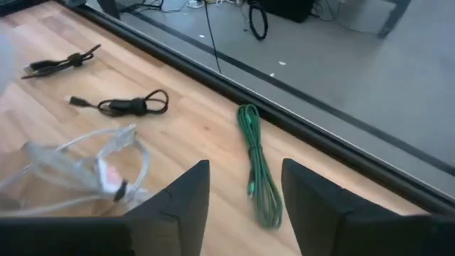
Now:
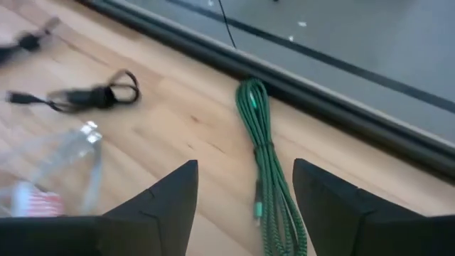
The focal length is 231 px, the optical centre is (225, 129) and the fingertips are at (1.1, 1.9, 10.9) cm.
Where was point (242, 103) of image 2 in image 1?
[241, 119]
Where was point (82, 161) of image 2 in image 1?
[125, 151]
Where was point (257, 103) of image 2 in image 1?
[251, 120]
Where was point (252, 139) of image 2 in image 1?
[247, 143]
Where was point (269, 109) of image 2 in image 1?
[259, 124]
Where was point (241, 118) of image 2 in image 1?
[240, 129]
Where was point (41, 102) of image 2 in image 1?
[90, 106]
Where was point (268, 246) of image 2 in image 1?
[258, 212]
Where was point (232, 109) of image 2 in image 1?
[233, 123]
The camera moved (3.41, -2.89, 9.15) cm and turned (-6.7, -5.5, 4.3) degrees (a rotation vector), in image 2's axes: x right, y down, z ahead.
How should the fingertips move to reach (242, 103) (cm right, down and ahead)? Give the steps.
Match in image 1: (241, 119)
Lens distortion: small
With the camera's turn undone = (241, 119) rotated by (6.7, 5.5, -4.3) degrees = (262, 89)
Parallax in x = 262 - 242 = 20 px
Pixels from centre = 262 - 225 = 37 px
Depth = (focal length * move right - pixels from centre * move ahead) / parallax = (231 * 3.41 - 37 * 9.15) / 20 = (787.71 - 338.55) / 20 = 449.16 / 20 = 22.5 cm
Right of the camera = (x - centre x) * depth / focal length = (242 - 225) * 22.5 / 231 = 1.7 cm
Down from the camera = (y - centre y) * depth / focal length = (103 - 129) * 22.5 / 231 = -2.5 cm
From the fingertips = (right, down, depth) - fingertips = (1.7, -2.5, 22.5) - (1.1, 1.9, 10.9) = (0.6, -4.4, 11.6) cm
If I closed now, would that point be between the fingertips? no
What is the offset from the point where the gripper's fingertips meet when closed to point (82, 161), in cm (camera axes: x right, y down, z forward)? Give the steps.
Match in image 1: (125, 151)
Lens distortion: small
With the camera's turn undone = (125, 151) rotated by (6.7, 5.5, -4.3) degrees = (152, 130)
Parallax in x = 152 - 82 = 70 px
Pixels from centre = 152 - 225 = -73 px
Depth = (focal length * move right - pixels from centre * move ahead) / parallax = (231 * 3.41 - (-73) * 9.15) / 70 = (787.71 - (-667.95)) / 70 = 1455.66 / 70 = 20.8 cm
Right of the camera ≈ -13.0 cm
Down from the camera ≈ 2.9 cm
From the fingertips = (right, down, depth) - fingertips = (-13.0, 2.9, 20.8) - (1.1, 1.9, 10.9) = (-14.1, 1.0, 9.9) cm
If I closed now, would that point be between the fingertips? no
